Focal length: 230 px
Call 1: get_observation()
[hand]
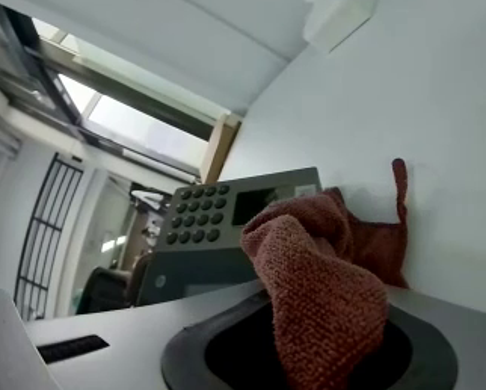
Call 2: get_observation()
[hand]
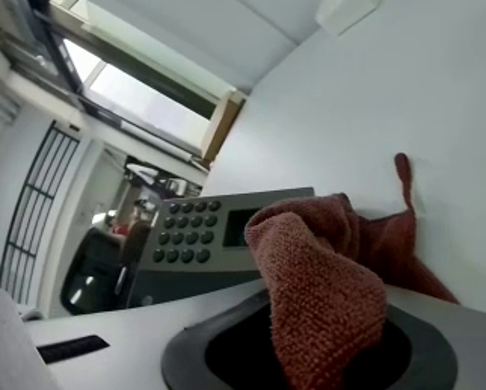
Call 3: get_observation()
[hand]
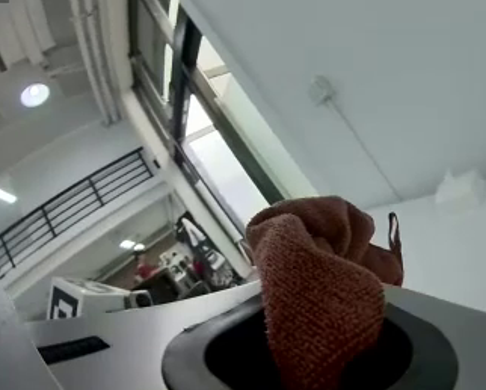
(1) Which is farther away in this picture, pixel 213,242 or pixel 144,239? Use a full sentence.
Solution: Of pixel 213,242 and pixel 144,239, the one with the larger depth is pixel 144,239.
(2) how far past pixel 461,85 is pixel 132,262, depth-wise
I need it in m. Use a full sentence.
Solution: The depth of pixel 132,262 minus the depth of pixel 461,85 comes out to 4.122 metres.
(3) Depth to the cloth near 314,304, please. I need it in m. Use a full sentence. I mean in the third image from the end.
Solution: The camera's distance to the cloth near 314,304 comes out to 0.072 metres.
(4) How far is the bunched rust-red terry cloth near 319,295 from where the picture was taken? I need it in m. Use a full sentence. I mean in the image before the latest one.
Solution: The bunched rust-red terry cloth near 319,295 appears at a camera distance of 0.074 metres.
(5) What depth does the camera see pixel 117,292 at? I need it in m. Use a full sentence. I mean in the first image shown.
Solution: Pixel 117,292 has a depth from the camera of 0.730 metres.
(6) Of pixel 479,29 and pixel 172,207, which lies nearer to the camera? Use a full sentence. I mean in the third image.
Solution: Between pixel 479,29 and pixel 172,207, the lens is nearest to pixel 479,29.
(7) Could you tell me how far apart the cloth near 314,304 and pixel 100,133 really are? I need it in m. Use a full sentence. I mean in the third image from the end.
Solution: Between the cloth near 314,304 and pixel 100,133, the distance is 3.446 metres.
